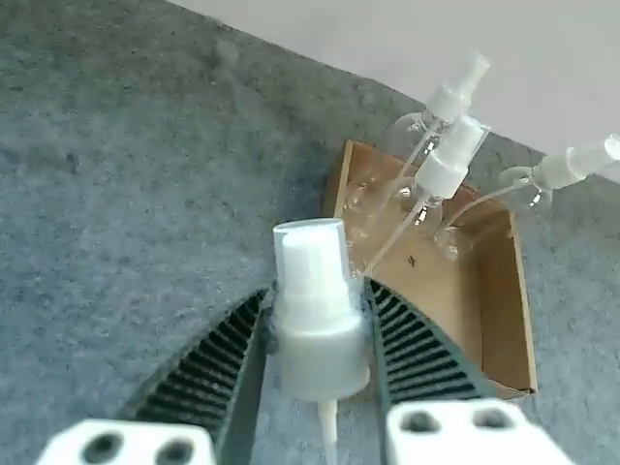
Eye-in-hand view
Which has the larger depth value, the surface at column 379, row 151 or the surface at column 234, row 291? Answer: surface at column 379, row 151
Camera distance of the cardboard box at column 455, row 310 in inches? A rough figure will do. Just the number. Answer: 13
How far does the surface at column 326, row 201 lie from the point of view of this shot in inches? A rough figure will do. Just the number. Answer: 13
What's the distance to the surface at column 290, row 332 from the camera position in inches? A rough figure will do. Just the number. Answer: 5
